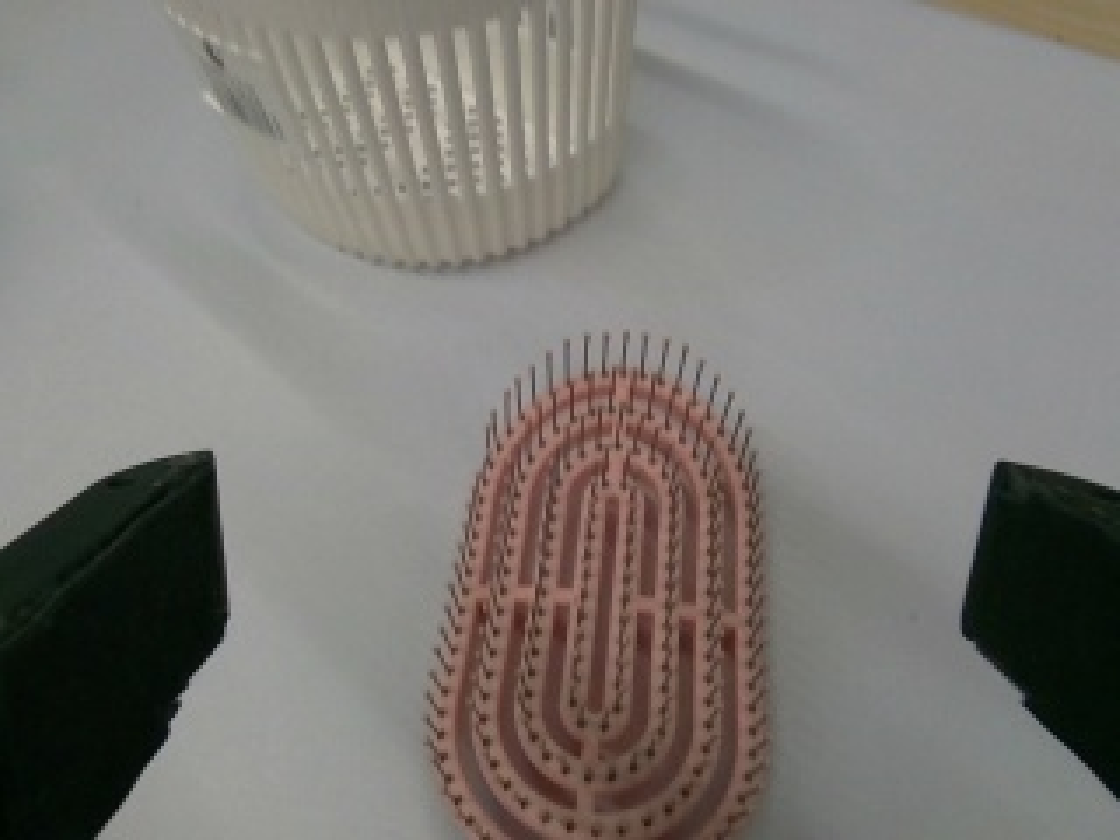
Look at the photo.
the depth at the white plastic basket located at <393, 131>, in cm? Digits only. 20.1
